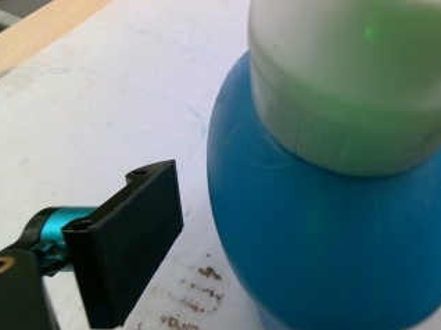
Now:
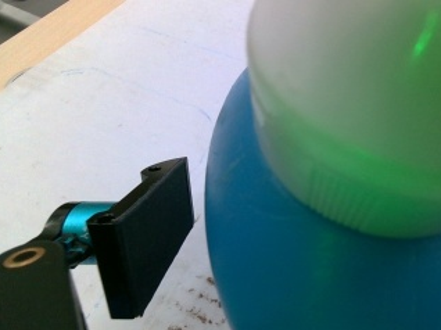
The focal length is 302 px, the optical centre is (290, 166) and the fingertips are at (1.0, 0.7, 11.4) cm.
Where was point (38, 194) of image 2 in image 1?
[27, 191]
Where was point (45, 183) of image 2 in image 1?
[33, 180]
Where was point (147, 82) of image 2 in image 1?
[136, 81]
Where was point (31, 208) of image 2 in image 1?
[20, 205]
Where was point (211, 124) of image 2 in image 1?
[201, 121]
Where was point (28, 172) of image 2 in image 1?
[16, 170]
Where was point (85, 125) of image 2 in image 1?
[74, 123]
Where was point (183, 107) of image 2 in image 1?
[173, 105]
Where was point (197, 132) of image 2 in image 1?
[187, 130]
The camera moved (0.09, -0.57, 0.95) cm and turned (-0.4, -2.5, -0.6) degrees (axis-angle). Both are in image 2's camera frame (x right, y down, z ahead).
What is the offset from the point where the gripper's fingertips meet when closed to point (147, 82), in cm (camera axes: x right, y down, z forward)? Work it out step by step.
Same point in image 1: (136, 81)
Lens distortion: small
Corrected for the turn = (136, 81) rotated by (0.4, 2.5, 0.6) degrees = (153, 79)
Shift in x = 153 - 147 = 6 px, too small to triangulate
Estimated depth: about 28.2 cm
Right of the camera = (x - centre x) * depth / focal length = (147 - 290) * 28.2 / 302 = -13.4 cm
Down from the camera = (y - centre y) * depth / focal length = (82 - 166) * 28.2 / 302 = -7.8 cm
From the fingertips = (right, down, depth) - fingertips = (-13.4, -7.8, 28.2) - (1.0, 0.7, 11.4) = (-14.4, -8.5, 16.8) cm
Would closing now pinch that exact spot? no
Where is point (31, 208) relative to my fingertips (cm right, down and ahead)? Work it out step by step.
Same point in image 1: (20, 205)
Lens distortion: small
Corrected for the turn = (20, 205) rotated by (0.4, 2.5, 0.6) degrees = (43, 199)
Shift in x = 43 - 31 = 12 px
Pixels from centre = 43 - 290 = -247 px
Depth = (focal length * move right - pixels from centre * move ahead) / shift = (302 * 0.09 - (-247) * 0.95) / 12 = (27.18 - (-234.65)) / 12 = 261.83 / 12 = 21.8 cm
Right of the camera: about -18.9 cm
Down from the camera: about 3.1 cm
From the fingertips = (right, down, depth) - fingertips = (-18.9, 3.1, 21.8) - (1.0, 0.7, 11.4) = (-19.9, 2.4, 10.4) cm
Would closing now pinch that exact spot? no
